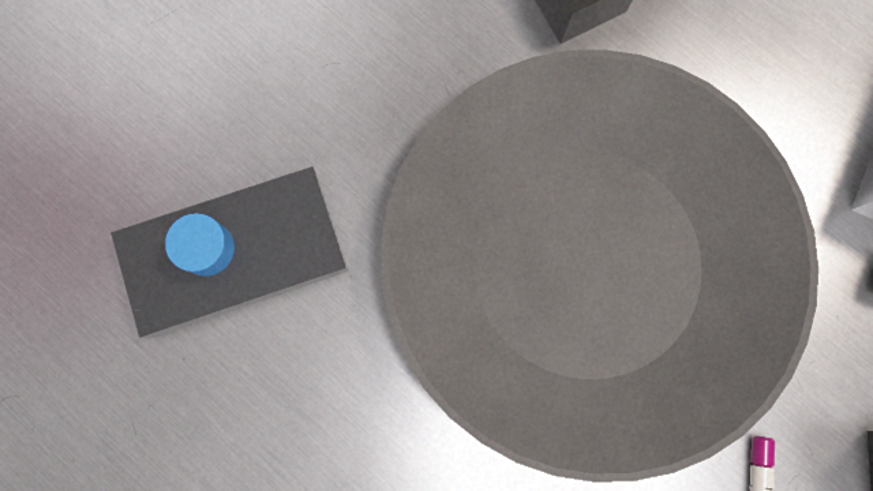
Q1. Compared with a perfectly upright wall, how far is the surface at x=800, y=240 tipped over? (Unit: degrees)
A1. 54 deg

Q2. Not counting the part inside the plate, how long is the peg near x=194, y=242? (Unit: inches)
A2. 0.5 in

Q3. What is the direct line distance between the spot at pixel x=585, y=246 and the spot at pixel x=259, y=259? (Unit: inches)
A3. 5.0 in

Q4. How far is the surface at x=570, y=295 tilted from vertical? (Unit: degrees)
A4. 90 deg

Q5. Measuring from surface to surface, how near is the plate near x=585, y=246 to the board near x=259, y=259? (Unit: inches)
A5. 0.8 in

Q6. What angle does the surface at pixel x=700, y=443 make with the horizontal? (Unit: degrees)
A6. 35 deg

